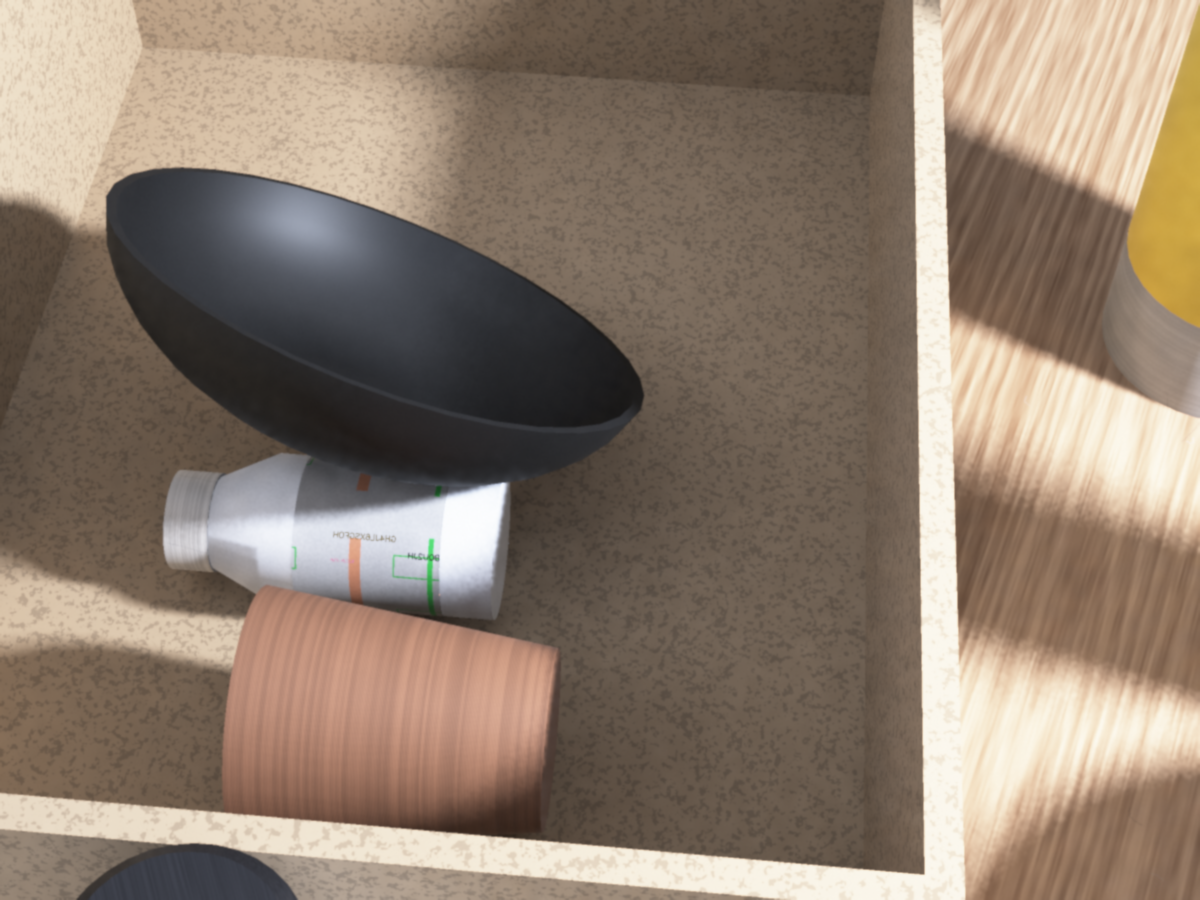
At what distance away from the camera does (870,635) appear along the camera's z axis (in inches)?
22.21

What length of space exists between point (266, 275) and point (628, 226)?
143 mm

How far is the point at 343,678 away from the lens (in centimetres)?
49.2

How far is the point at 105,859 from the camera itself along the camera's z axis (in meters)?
0.416

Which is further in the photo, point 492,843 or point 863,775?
point 863,775

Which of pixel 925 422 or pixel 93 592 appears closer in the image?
pixel 925 422

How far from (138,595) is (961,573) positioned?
25.5 cm

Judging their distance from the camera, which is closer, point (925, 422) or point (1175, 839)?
point (925, 422)

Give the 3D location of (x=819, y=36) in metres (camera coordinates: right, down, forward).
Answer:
(0.082, -0.154, 0.714)

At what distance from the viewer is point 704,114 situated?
726 mm

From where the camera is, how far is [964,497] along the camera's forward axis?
617mm

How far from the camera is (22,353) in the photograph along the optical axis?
2.110 ft

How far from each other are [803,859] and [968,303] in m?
0.226

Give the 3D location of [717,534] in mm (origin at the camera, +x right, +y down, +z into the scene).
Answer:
(37, 27, 604)

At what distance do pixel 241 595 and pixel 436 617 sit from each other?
0.061 m

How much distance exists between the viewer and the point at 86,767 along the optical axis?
0.550 meters

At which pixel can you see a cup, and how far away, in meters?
(387, 720), 0.490 meters

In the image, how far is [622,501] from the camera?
611mm
